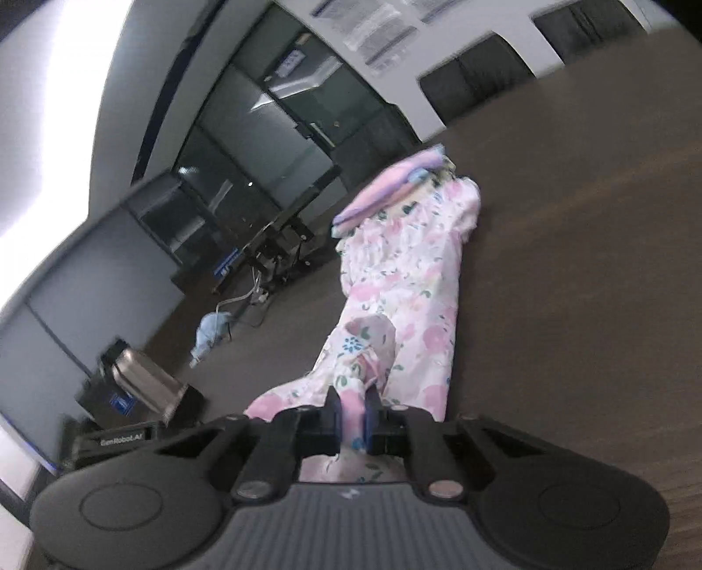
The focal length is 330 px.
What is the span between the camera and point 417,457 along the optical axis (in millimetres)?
69

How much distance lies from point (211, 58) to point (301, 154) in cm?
157.8

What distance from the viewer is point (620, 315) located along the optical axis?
0.410ft

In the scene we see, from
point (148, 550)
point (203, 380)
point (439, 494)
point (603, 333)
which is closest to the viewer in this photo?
point (148, 550)

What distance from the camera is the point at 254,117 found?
10.433ft

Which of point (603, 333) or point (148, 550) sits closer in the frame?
point (148, 550)

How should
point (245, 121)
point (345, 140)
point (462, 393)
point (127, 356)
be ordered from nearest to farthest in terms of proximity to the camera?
point (462, 393) → point (127, 356) → point (345, 140) → point (245, 121)

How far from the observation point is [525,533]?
1.55 inches

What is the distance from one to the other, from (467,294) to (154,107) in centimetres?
366.3

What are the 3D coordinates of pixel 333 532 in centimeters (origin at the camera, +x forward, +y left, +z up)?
(4.6, 0.3, -3.5)

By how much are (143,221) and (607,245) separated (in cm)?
469.1

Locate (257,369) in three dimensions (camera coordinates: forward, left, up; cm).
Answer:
(46.5, 14.0, -7.6)

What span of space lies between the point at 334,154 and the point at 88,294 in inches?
133.71

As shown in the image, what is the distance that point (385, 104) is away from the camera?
2.659 m

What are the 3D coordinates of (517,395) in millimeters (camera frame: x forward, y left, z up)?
(147, -82, -39)

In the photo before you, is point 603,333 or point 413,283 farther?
point 413,283

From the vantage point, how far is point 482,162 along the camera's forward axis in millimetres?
417

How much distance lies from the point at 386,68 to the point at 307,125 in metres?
1.102

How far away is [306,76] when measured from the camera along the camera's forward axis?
2.654 metres

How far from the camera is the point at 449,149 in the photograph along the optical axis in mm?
610

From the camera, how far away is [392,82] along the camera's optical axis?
2438 mm

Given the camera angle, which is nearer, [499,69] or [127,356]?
[127,356]

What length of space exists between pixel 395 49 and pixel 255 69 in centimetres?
156.9
